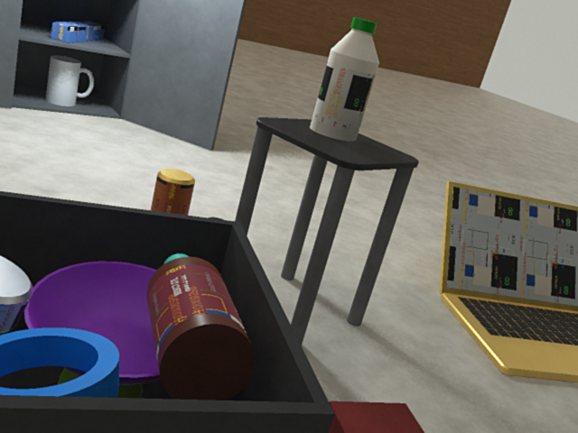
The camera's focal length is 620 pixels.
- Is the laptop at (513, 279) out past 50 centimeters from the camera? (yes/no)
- Yes.
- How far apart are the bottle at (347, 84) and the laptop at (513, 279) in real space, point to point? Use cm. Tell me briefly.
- roughly 51.9 centimeters
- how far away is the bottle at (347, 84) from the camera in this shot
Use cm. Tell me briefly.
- About 76.0 centimeters from the camera.
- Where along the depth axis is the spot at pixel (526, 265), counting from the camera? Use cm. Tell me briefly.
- Estimated at 108.0 centimeters.
